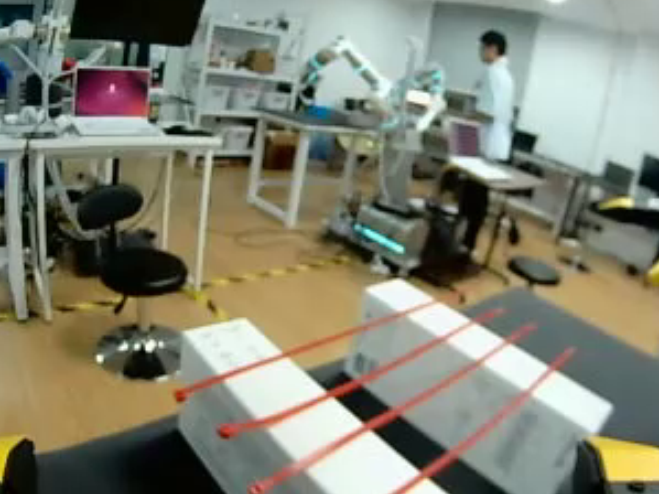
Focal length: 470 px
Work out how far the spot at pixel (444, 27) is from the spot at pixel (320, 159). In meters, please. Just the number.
2.47
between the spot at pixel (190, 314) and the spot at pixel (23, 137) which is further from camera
spot at pixel (190, 314)
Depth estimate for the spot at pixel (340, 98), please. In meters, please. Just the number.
5.55
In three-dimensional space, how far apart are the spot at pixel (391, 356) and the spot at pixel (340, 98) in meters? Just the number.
5.43
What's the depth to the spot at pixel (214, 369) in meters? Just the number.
0.32
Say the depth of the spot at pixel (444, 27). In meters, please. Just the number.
5.62
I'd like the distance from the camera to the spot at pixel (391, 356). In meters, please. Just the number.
0.48
